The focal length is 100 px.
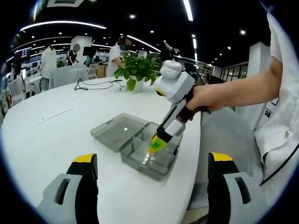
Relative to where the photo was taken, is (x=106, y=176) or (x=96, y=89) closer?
(x=106, y=176)

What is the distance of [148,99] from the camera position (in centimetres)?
65.1

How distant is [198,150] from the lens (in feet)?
0.95

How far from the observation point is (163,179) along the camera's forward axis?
0.19 m

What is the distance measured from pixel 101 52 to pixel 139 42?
2.12 m

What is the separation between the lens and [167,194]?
15.2 centimetres

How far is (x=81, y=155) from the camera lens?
0.19 meters

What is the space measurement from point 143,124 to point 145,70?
0.46 metres

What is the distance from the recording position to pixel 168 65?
16.7 centimetres

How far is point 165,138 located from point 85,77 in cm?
118.4

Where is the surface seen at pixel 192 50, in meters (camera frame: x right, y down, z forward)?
(2.185, -3.250, 4.195)

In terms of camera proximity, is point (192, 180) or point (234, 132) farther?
point (234, 132)

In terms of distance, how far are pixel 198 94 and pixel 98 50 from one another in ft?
18.78

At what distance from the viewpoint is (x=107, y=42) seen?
12.971 ft

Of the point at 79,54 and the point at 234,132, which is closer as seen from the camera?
the point at 234,132

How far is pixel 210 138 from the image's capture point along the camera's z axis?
316 mm

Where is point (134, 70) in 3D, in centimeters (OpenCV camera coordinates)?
(-12.1, -28.3, 63.5)
